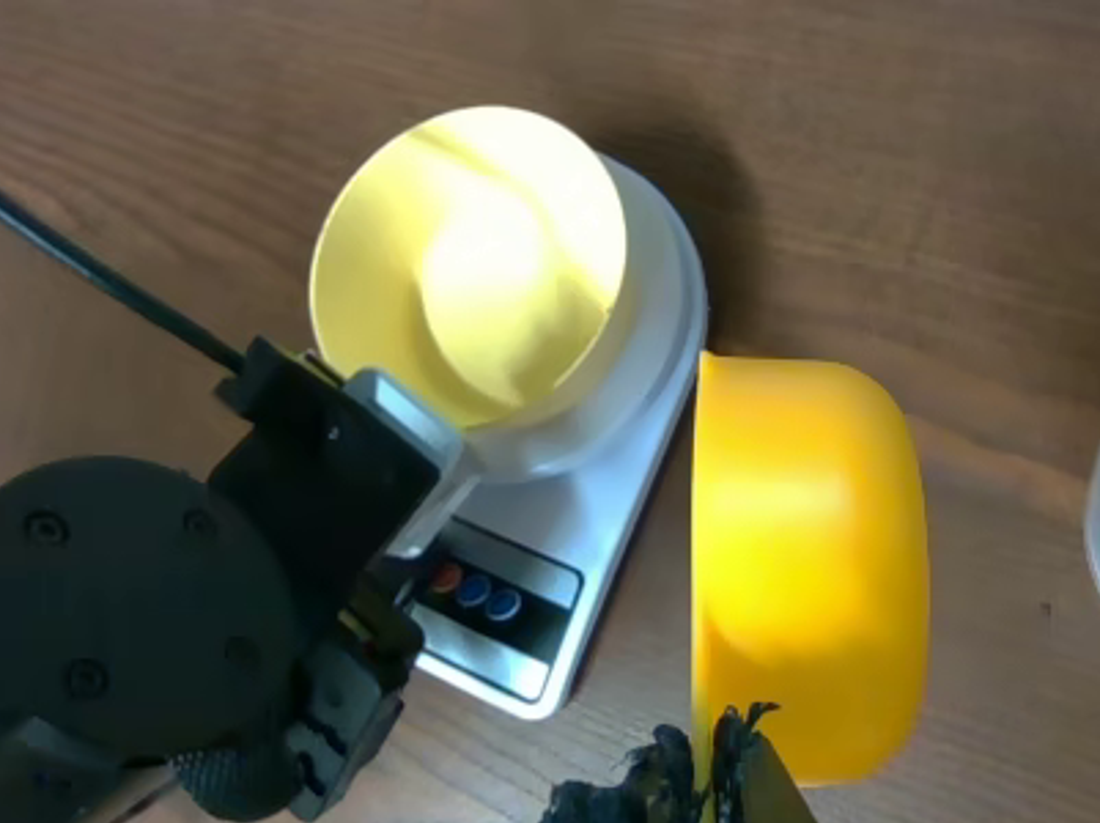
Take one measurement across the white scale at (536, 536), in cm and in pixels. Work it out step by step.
Actual size ≈ 20.3 cm
Edges: (470, 692), (674, 216)
Size in pixels = √((674 - 470)² + (692 - 216)²) = 518 px
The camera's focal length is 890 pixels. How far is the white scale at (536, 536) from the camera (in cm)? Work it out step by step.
Distance = focal length · actual size / size in pixels = 890 · 20.3 / 518 = 34.9 cm
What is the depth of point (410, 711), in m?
0.372
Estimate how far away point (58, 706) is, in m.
0.140
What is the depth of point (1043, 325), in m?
0.339
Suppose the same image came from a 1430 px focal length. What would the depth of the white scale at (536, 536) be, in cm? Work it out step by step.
Distance = focal length · actual size / size in pixels = 1430 · 20.3 / 518 = 56.0 cm
